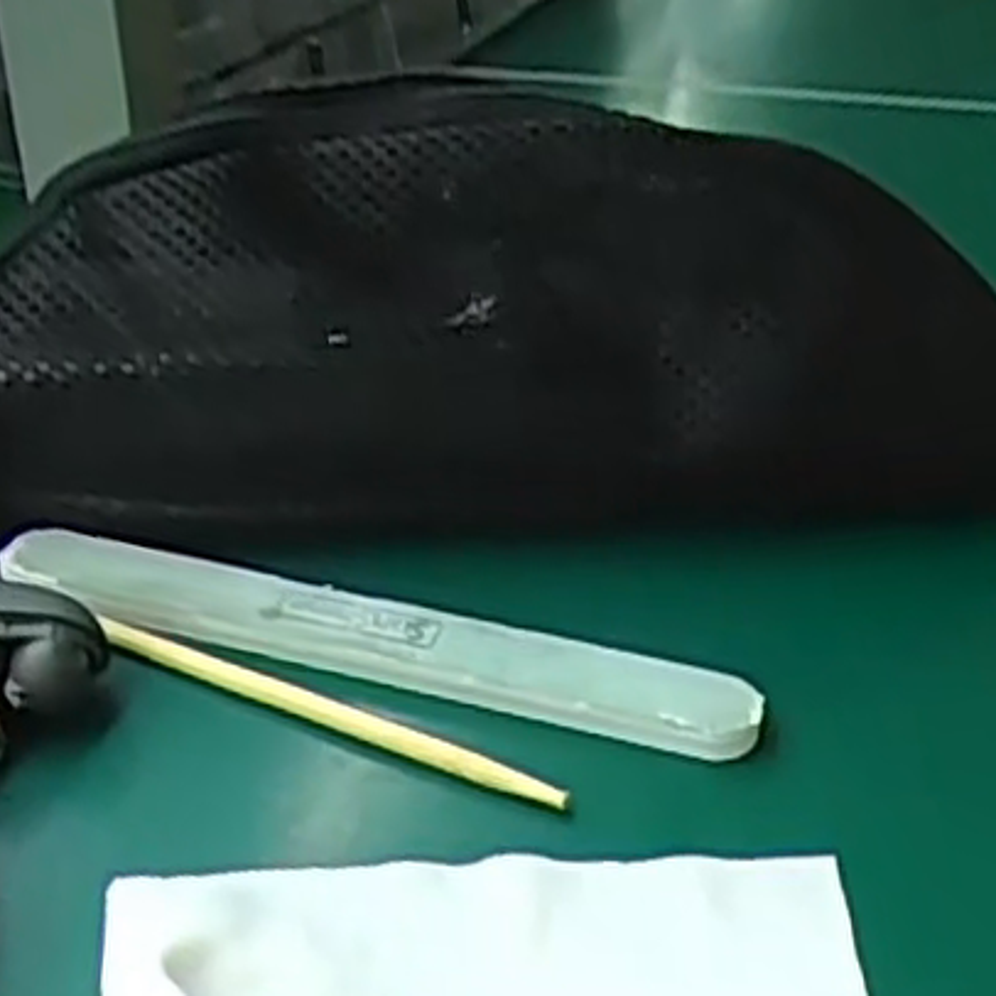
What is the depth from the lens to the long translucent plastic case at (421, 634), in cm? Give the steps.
Opposite edges: (0, 555), (763, 726)
Real size across the line of sight ≈ 16.9 cm
Size in the image = √((763 - 0)² + (726 - 555)²) = 782 px
Focal length ≈ 1590 px
Depth = focal length × real size / size in the image = 1590 × 16.9 / 782 = 34.4 cm
